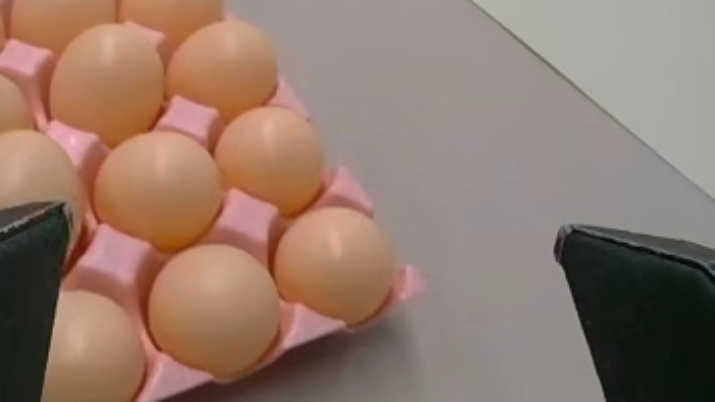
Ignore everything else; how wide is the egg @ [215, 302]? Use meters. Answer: 0.039 m
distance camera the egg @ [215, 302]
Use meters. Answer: 0.223 m
